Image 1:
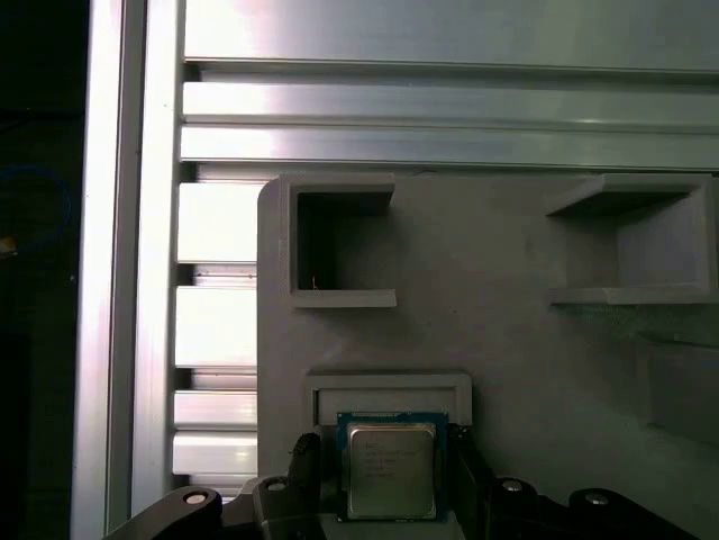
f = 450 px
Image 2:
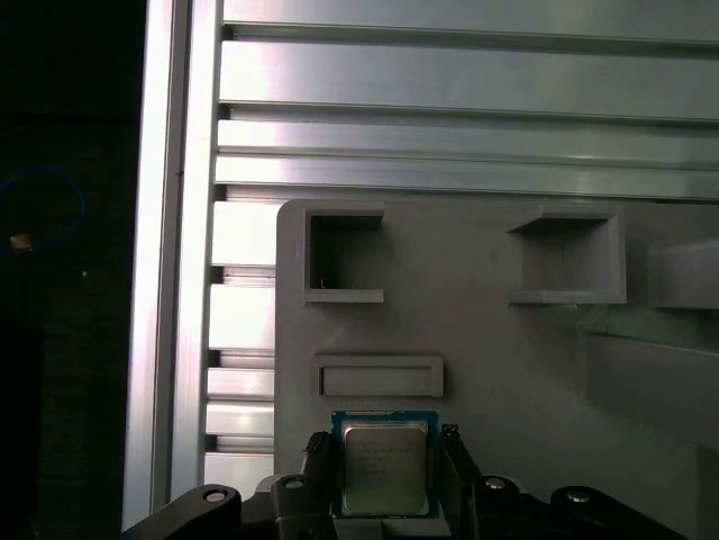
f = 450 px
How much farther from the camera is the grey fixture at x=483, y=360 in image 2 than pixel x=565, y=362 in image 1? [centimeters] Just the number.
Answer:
4.2
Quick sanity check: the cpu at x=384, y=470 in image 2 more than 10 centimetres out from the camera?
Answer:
Yes.
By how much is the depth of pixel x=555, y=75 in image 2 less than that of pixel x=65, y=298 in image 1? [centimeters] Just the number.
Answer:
78.6
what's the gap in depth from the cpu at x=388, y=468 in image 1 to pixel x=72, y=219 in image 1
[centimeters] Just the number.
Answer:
86.9
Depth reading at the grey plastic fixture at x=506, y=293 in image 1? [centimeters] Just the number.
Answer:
16.5
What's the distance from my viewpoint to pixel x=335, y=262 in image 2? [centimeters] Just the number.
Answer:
20.7
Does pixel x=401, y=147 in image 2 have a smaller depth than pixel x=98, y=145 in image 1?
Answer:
No.
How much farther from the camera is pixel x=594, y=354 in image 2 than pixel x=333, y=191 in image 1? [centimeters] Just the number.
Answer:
6.7
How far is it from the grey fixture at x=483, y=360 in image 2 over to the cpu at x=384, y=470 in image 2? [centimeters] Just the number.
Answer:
8.0
